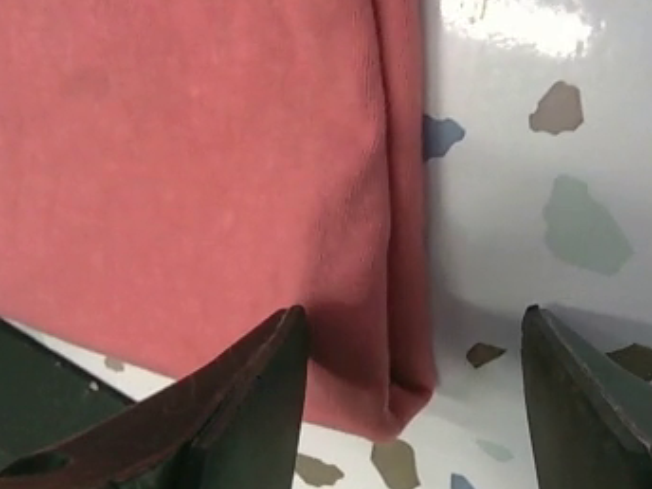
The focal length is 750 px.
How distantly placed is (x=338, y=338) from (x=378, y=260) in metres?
0.021

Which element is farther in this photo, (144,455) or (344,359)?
(344,359)

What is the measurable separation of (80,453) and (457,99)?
0.297 feet

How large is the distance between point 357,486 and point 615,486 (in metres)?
0.135

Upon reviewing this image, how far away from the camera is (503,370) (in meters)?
0.157

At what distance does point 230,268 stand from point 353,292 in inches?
1.36

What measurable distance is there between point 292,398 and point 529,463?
0.065m

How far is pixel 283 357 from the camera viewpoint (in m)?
0.122

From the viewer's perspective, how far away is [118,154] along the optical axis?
18.2cm

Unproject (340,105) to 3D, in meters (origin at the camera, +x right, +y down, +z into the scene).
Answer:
(0.003, -0.026, 0.140)

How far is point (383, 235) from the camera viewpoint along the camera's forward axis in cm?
14.6

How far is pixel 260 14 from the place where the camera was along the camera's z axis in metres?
0.144

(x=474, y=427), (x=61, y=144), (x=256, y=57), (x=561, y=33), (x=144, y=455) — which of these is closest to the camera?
(x=144, y=455)

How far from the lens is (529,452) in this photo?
16.2cm

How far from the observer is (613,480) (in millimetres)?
78

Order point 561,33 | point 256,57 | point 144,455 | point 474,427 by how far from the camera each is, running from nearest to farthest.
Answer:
1. point 144,455
2. point 561,33
3. point 256,57
4. point 474,427

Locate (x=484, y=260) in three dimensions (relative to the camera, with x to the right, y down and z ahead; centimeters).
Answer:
(3.2, 0.3, 14.9)

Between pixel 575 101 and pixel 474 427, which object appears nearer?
pixel 575 101

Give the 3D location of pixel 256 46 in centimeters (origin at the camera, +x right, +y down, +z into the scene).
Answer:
(-1.3, -3.9, 14.8)

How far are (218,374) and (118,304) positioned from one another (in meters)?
0.100

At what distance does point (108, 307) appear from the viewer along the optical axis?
0.203 metres

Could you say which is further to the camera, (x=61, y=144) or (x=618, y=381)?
(x=61, y=144)

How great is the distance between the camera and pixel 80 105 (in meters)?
0.183
